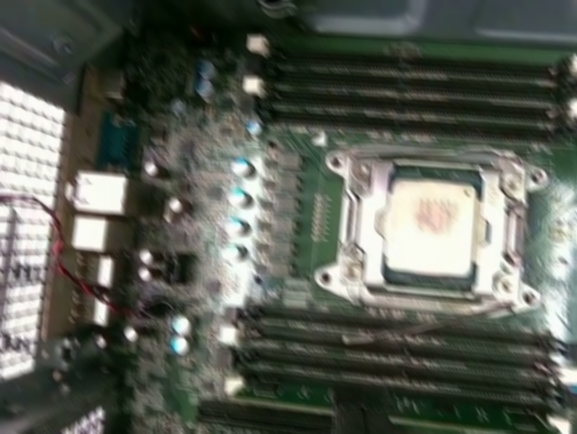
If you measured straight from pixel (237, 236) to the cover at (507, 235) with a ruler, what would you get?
Somewhere around 13 cm.
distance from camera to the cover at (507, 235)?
Around 21 cm.
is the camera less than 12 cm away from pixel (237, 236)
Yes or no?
no
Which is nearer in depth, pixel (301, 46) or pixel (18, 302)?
Pixel (18, 302) is nearer.
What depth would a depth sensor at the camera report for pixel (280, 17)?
Roughly 23 cm.
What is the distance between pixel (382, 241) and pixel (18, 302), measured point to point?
Looks like 15 cm.
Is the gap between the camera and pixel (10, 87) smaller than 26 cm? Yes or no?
yes
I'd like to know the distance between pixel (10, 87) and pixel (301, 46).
Estimated: 13 cm.
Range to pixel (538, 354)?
I'd say 21 cm.
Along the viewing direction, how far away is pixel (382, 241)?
The camera is 22 cm from pixel (382, 241).
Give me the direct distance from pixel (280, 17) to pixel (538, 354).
~20 cm
